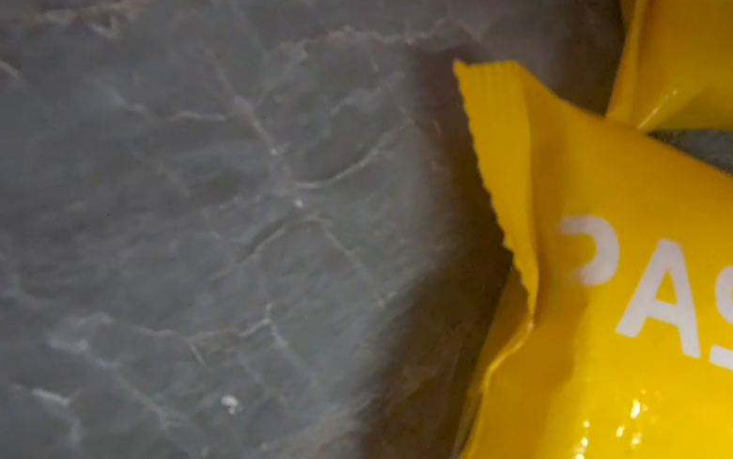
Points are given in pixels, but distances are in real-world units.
Work out how far the point at <486, 447> is from the point at <122, 258>. ~5.5 centimeters
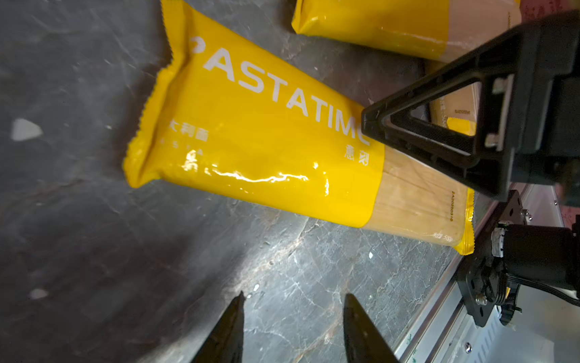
Work out how far the point at <158, 358> is from the point at <238, 126>. ~11.4 centimeters
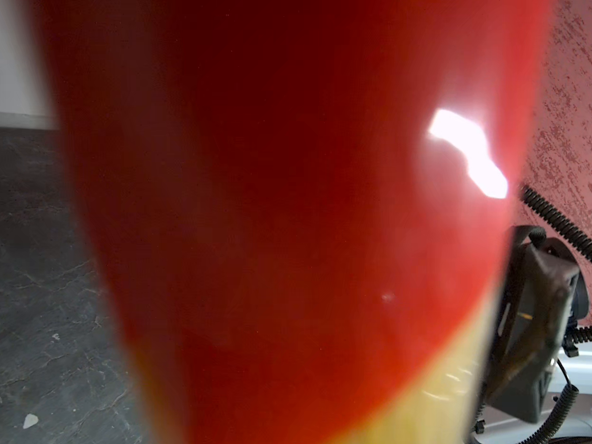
Work out how far the point at <576, 87> is from the point at <44, 258>. ~85.5 centimeters
